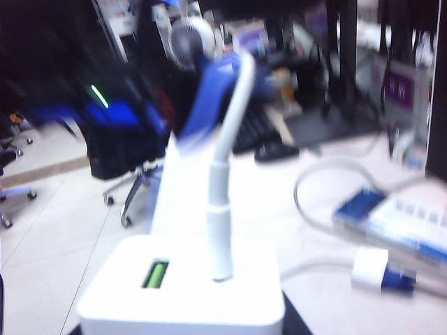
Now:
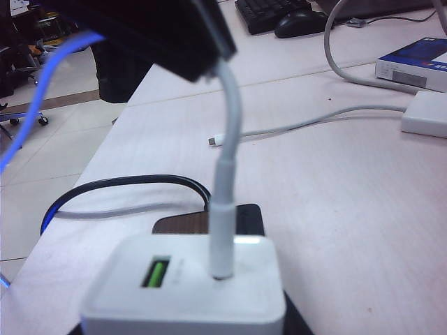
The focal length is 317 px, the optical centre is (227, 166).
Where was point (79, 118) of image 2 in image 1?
[67, 189]
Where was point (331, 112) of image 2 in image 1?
[305, 260]
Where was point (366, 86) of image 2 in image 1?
[325, 232]
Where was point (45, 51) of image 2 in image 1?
[25, 120]
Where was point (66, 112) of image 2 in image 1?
[54, 183]
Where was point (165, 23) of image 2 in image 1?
moved
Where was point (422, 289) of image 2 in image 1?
out of view
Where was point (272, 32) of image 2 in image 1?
[252, 152]
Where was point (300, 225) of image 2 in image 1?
out of view
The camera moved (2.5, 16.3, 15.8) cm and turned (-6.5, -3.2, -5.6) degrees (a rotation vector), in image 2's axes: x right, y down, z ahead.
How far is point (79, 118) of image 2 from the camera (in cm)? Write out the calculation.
Same point in image 1: (67, 189)
Lens distortion: small
With the camera's turn undone = (67, 189) rotated by (6.5, 3.2, 5.6) degrees = (89, 138)
Shift in y = 138 - 118 = 20 px
Pixels from centre = 138 - 166 = -28 px
Depth = (focal length * move down - pixels from centre * move ahead) / shift = (317 * 16.3 - (-28) * 15.8) / 20 = (5167.1 - (-442.4)) / 20 = 5609.5 / 20 = 280.5 cm
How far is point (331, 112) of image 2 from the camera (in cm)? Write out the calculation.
Same point in image 1: (305, 260)
Lens distortion: small
With the camera's turn undone = (305, 260) rotated by (6.5, 3.2, 5.6) degrees = (314, 231)
Shift in y = 231 - 112 = 119 px
Pixels from centre = 231 - 166 = 65 px
Depth = (focal length * move down - pixels from centre * move ahead) / shift = (317 * 16.3 - 65 * 15.8) / 119 = (5167.1 - 1027) / 119 = 4140.1 / 119 = 34.8 cm
